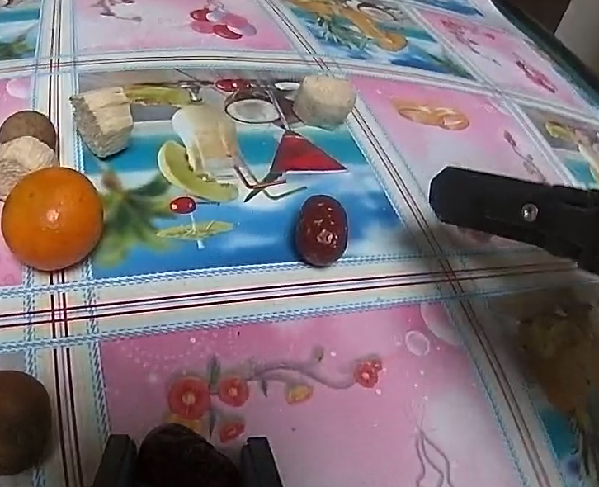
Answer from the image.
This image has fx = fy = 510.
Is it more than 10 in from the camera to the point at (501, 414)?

No

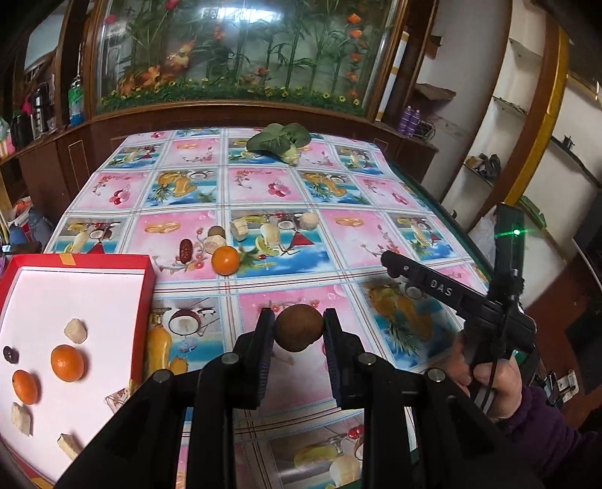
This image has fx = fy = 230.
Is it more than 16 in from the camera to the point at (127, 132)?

Yes

